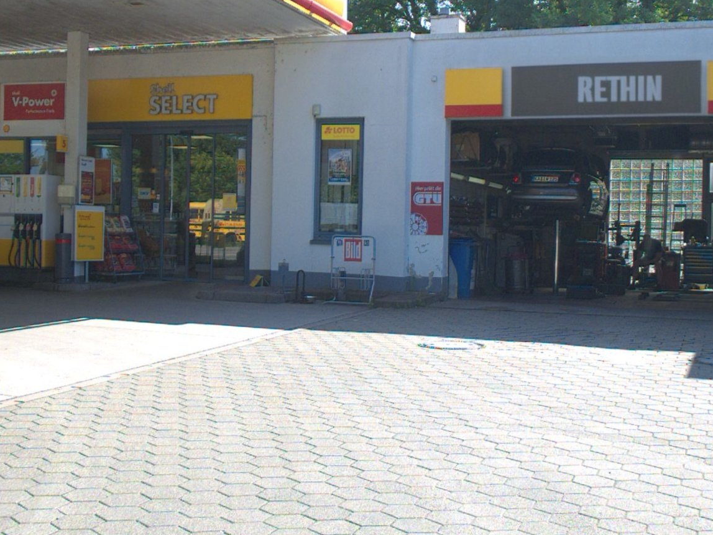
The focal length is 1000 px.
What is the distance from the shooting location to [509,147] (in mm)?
21404

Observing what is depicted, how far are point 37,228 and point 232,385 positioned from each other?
12.2 m

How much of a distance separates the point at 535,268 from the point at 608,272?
5.82 feet

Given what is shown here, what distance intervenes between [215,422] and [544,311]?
8.40 metres

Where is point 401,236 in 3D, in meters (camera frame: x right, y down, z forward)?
(0.80, -0.54, 17.82)

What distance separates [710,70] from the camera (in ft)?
53.3

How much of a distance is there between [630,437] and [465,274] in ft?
39.6

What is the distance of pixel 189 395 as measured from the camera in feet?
25.1

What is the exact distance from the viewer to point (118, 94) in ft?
65.6

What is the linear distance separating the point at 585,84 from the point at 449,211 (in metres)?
3.18

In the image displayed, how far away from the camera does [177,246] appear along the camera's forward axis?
22647 mm

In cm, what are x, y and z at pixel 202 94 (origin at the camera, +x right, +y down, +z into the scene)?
(-298, -319, 1936)

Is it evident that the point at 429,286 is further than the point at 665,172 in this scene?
No

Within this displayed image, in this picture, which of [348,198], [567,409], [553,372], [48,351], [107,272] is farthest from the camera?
[107,272]

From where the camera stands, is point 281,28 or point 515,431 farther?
point 281,28

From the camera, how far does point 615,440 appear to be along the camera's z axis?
6.46 metres

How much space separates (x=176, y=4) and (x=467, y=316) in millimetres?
7609

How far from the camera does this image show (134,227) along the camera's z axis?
66.3 feet

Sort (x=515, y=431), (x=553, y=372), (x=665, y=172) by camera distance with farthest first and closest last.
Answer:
1. (x=665, y=172)
2. (x=553, y=372)
3. (x=515, y=431)

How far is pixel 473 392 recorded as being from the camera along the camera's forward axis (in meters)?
8.00

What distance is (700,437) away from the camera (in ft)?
21.5

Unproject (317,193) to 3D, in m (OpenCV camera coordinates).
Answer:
(-0.70, -1.29, 18.42)

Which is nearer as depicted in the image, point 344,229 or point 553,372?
point 553,372
